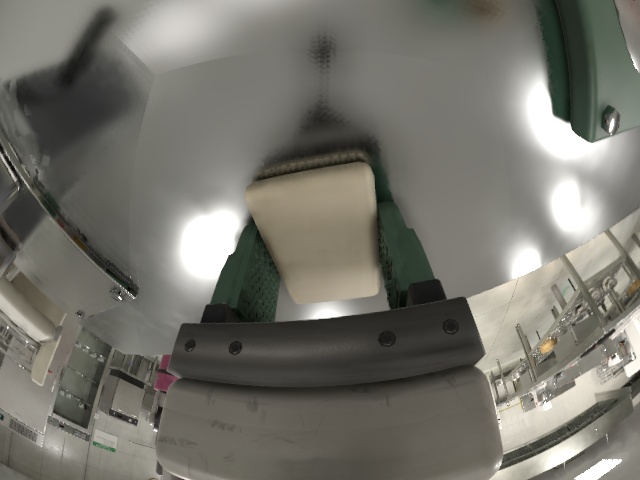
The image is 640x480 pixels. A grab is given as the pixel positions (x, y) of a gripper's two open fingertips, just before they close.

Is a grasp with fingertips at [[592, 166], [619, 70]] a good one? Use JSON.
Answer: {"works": true}

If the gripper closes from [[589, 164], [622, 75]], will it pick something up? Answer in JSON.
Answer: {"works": true}

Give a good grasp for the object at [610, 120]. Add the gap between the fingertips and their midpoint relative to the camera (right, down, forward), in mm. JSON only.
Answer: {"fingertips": [[597, 147], [613, 87]], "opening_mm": 36, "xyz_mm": [144, -61, 47]}

